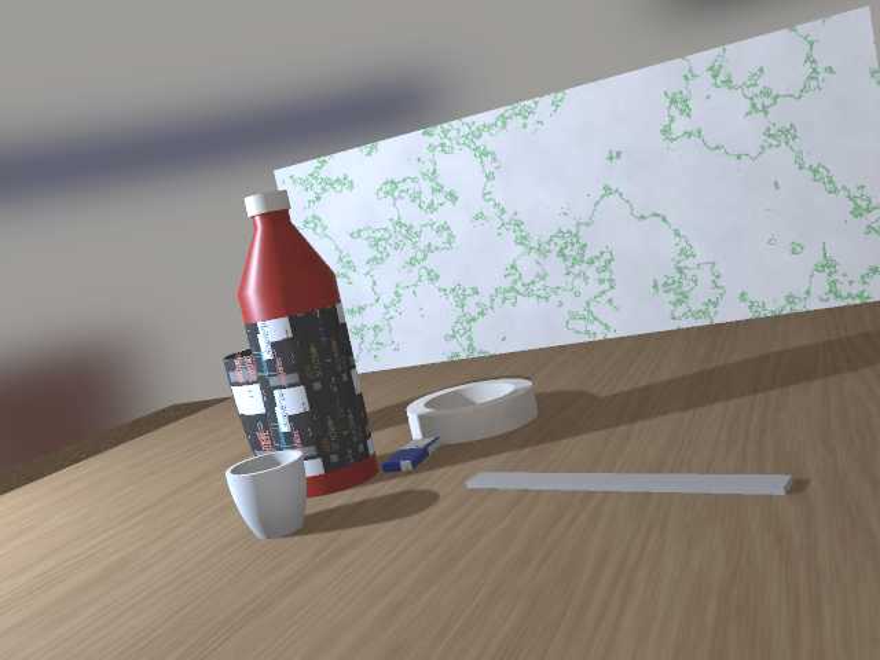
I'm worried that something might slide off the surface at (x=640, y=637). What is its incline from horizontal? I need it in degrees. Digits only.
0

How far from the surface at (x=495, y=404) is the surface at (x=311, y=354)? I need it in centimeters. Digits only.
15.2

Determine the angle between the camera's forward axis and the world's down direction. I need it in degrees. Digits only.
83

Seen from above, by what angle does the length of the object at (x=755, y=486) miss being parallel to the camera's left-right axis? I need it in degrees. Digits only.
36

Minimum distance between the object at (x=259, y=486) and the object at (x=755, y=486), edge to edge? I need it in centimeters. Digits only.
9.9

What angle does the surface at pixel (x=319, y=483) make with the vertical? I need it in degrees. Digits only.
0

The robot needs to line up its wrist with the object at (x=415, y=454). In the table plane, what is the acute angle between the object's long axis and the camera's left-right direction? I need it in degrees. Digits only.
68

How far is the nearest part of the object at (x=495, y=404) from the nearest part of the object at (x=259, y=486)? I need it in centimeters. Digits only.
13.8

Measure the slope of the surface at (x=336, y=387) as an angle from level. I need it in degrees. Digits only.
90

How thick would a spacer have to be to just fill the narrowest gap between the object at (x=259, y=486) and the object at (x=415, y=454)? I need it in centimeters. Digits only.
7.9

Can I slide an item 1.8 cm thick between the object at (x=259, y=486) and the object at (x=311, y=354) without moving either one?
Yep.

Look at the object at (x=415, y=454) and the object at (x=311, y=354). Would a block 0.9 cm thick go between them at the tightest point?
Nope.

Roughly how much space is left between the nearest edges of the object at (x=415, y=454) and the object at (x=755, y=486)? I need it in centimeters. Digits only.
6.9

